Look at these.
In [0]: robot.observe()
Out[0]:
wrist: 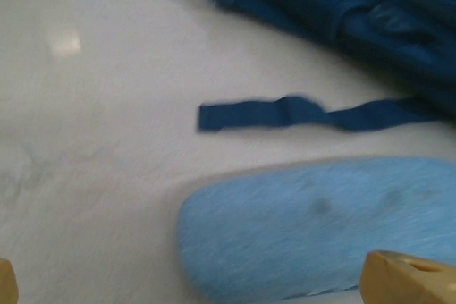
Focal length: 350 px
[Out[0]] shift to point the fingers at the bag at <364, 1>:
127 millimeters right / 54 millimeters up
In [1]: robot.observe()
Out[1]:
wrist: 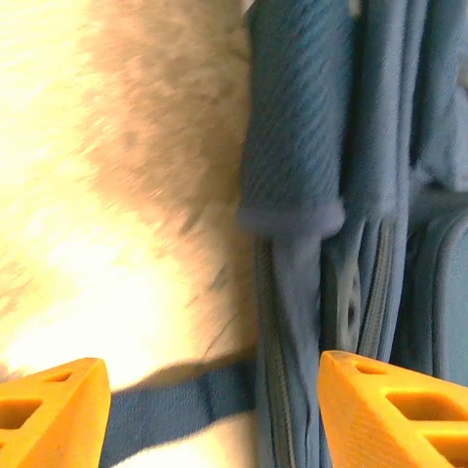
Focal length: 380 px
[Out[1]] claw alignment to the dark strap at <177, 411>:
12 millimeters left / 49 millimeters down
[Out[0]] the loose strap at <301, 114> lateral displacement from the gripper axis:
78 millimeters right
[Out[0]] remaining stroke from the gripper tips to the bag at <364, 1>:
194 millimeters
